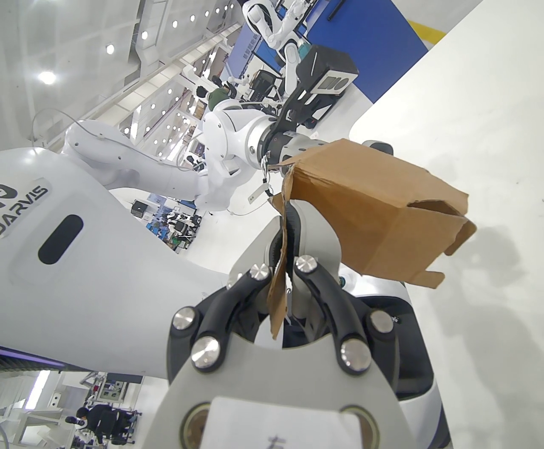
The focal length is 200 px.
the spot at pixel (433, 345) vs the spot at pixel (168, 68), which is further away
the spot at pixel (168, 68)

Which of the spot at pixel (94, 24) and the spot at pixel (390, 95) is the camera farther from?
the spot at pixel (94, 24)

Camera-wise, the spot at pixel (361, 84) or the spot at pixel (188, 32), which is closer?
the spot at pixel (361, 84)

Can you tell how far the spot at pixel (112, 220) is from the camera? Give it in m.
roughly 0.29 meters

